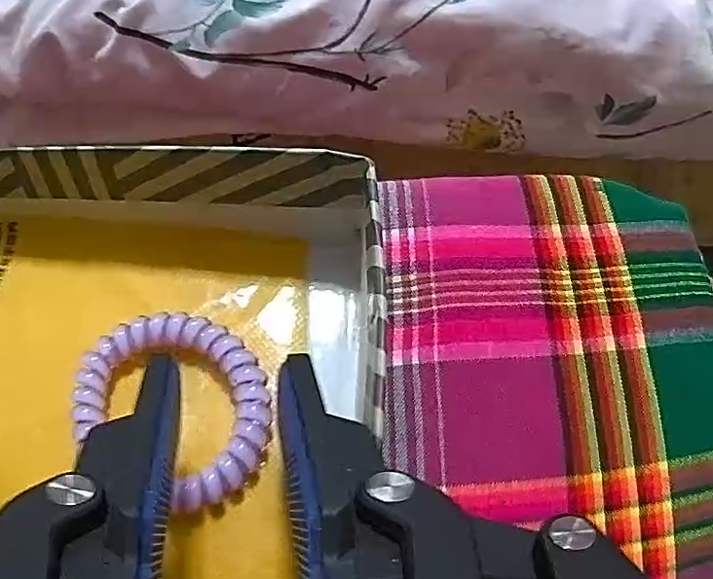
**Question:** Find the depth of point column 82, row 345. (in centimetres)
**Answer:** 15.4 centimetres

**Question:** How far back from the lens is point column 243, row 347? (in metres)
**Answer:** 0.151 metres

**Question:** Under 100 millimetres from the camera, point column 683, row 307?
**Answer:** No

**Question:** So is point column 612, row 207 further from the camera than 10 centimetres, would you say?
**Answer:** Yes

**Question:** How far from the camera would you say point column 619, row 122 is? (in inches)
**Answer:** 14.8 inches

